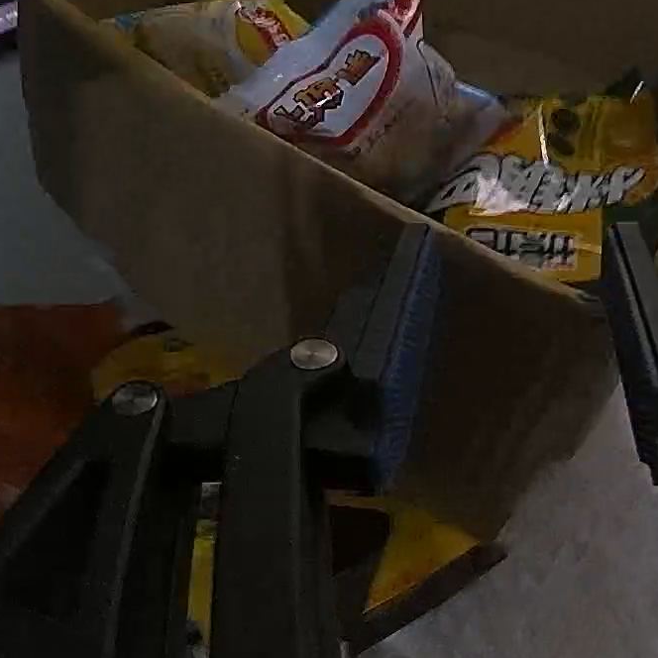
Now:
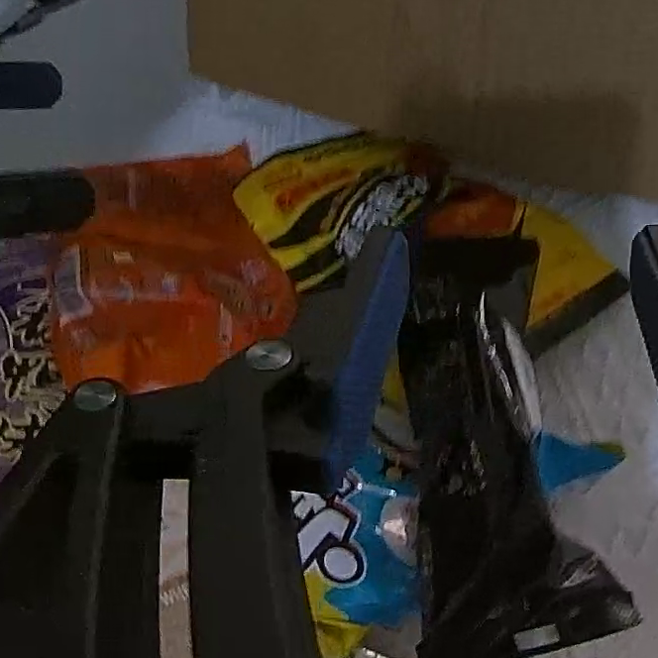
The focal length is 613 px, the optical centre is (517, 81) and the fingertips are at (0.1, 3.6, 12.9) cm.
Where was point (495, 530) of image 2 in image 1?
out of view
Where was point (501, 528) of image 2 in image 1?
out of view
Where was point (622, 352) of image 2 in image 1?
[482, 621]
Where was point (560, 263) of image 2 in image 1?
[415, 538]
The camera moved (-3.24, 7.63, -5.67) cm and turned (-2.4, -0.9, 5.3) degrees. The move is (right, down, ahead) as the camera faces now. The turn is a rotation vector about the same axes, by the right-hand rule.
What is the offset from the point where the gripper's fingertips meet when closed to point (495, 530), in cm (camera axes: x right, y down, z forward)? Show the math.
Match in image 1: out of view, so can't triangulate
Depth ≈ 11.1 cm
Right of the camera ≈ -0.5 cm
Down from the camera ≈ 10.2 cm
From the fingertips = (right, down, depth) - fingertips = (-0.5, 10.2, 11.1) - (0.1, 3.6, 12.9) = (-0.6, 6.6, -1.8) cm
Between the fingers? no
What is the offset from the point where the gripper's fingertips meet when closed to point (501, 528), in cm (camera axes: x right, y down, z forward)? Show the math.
Match in image 1: out of view, so can't triangulate
Depth ≈ 11.1 cm
Right of the camera ≈ -0.4 cm
Down from the camera ≈ 10.1 cm
From the fingertips = (right, down, depth) - fingertips = (-0.4, 10.1, 11.1) - (0.1, 3.6, 12.9) = (-0.5, 6.5, -1.8) cm
Between the fingers? no
